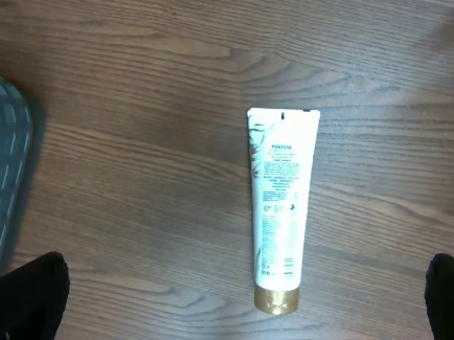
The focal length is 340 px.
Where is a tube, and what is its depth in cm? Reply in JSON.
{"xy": [284, 129], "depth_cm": 36.5}
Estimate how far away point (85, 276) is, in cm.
41.3
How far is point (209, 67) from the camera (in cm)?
37.7
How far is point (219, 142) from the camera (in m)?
0.384
